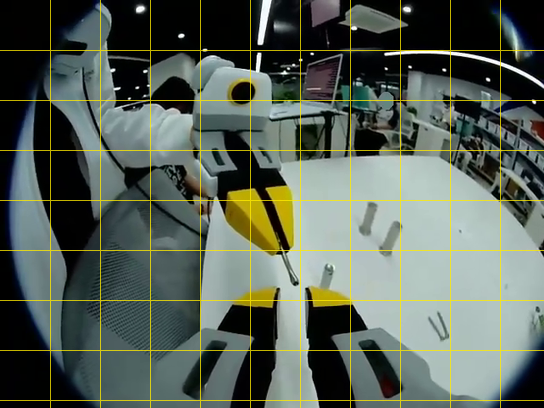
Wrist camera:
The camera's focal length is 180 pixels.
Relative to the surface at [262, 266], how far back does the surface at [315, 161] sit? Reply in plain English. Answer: 34.3cm behind.
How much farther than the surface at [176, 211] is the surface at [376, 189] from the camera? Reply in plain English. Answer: 16.1cm behind.
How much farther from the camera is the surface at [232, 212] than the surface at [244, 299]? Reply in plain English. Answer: It's 2.6cm farther away.
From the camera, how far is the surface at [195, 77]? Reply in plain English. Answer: It's about 12.5cm away.
